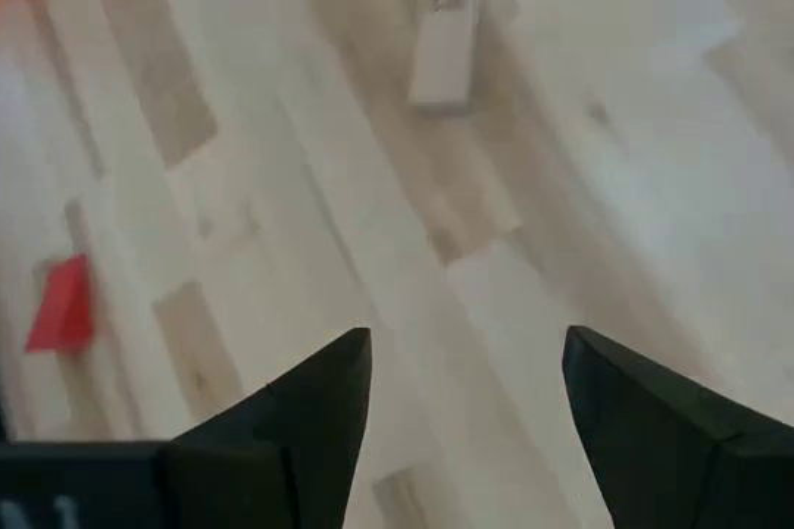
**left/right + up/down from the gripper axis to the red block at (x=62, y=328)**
Left 237 millimeters, down 85 millimeters.

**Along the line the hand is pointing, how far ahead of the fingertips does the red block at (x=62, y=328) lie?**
169 millimeters.

